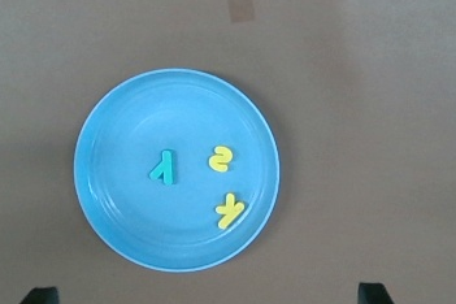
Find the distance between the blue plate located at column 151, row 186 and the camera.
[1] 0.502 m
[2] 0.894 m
1
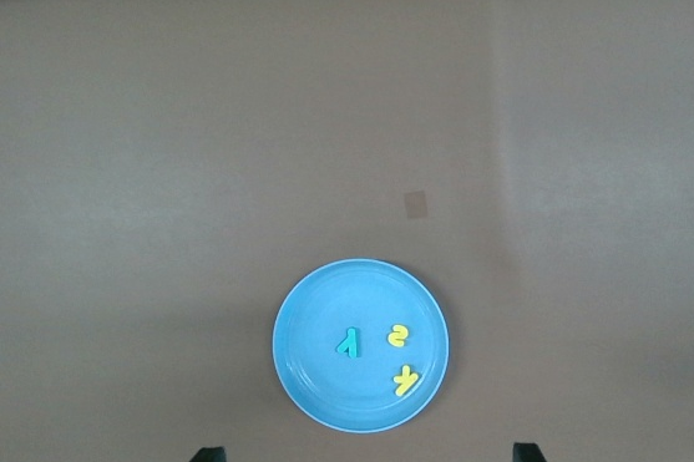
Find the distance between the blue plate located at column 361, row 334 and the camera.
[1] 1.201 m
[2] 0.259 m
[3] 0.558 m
3
